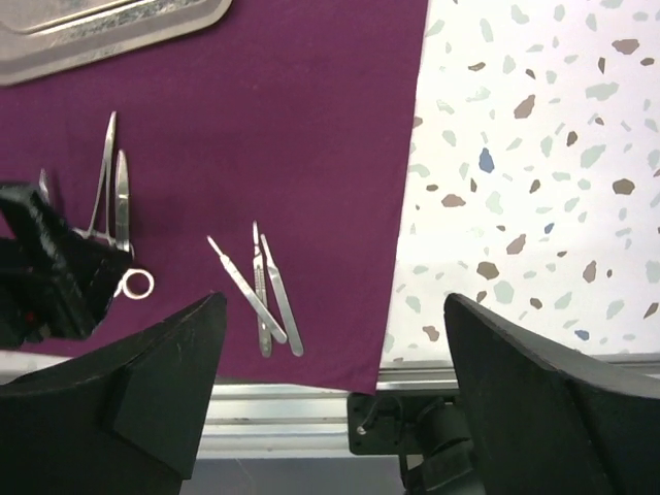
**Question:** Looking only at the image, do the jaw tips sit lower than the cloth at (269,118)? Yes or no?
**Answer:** yes

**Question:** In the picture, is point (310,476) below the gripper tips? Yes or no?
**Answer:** yes

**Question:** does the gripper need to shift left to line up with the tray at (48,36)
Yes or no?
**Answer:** yes

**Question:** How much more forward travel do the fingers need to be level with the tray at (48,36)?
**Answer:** 0.273 metres

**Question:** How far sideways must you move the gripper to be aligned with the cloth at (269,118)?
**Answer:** 0.058 metres left

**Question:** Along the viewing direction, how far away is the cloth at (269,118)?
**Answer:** 0.349 metres

